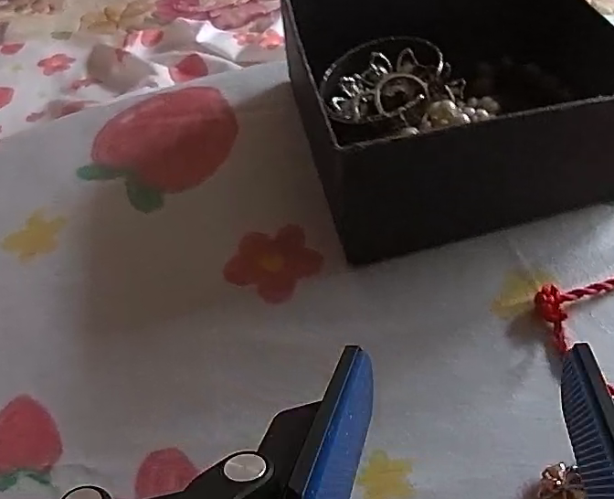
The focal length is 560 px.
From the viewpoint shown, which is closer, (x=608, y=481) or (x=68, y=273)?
(x=608, y=481)

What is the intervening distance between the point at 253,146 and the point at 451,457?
0.521 feet

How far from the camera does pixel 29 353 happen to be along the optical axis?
0.648ft

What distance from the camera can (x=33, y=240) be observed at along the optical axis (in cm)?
23.4

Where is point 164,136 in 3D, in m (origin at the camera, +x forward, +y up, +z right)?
(0.264, 0.052, -0.071)

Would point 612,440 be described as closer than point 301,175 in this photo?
Yes

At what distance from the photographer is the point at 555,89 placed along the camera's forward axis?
231mm

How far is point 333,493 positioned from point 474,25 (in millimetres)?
244

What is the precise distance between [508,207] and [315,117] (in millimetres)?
77

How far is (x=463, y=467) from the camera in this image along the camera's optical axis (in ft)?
0.499

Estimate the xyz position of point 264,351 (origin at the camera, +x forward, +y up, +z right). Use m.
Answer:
(0.187, -0.034, -0.015)

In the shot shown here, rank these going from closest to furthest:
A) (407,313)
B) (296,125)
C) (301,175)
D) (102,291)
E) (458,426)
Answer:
1. (458,426)
2. (407,313)
3. (102,291)
4. (301,175)
5. (296,125)

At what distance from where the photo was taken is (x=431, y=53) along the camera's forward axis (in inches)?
9.63

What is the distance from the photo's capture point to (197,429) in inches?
6.79

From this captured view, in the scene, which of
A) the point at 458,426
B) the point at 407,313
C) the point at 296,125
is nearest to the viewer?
the point at 458,426

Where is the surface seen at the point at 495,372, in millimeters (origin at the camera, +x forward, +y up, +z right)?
(169, -40, 59)

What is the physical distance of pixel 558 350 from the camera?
0.170m

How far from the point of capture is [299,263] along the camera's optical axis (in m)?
0.207

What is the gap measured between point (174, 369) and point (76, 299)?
0.185 ft

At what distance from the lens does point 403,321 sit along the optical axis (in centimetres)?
18.6

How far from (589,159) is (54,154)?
0.251 m

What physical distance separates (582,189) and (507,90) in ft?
0.236

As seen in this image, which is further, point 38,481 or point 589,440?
point 38,481
